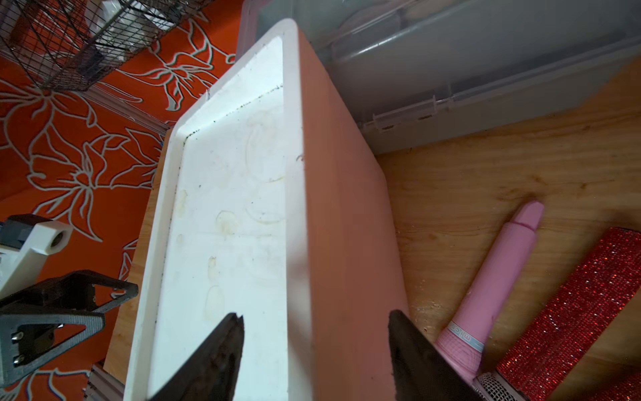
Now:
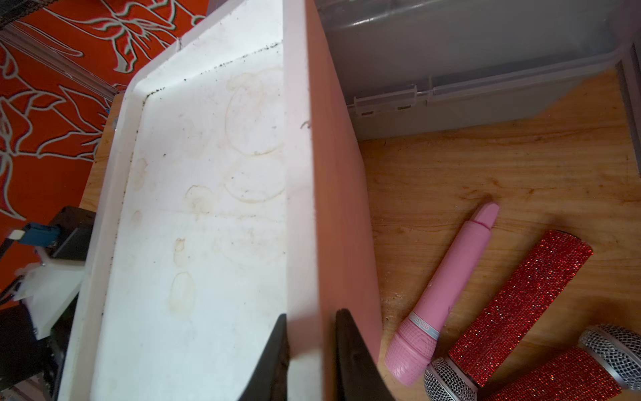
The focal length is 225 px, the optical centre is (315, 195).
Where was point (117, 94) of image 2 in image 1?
[168, 130]
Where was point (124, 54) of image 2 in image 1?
[173, 95]
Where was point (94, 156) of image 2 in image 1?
[152, 184]
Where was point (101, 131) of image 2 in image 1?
[157, 162]
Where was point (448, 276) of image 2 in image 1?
[489, 282]
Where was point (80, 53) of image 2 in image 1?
[140, 99]
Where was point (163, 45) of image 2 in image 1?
[204, 83]
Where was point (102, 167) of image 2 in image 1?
[158, 193]
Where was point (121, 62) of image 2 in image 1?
[171, 103]
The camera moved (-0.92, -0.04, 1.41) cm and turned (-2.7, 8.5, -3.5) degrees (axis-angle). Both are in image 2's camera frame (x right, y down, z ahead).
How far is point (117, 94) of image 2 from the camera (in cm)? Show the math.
Match in image 1: (168, 130)
Lens distortion: small, but non-square pixels can throw off triangulation
Depth ≈ 70.7 cm
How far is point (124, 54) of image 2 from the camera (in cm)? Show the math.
Match in image 1: (173, 95)
Lens distortion: small, but non-square pixels can throw off triangulation
Depth ≈ 56.9 cm
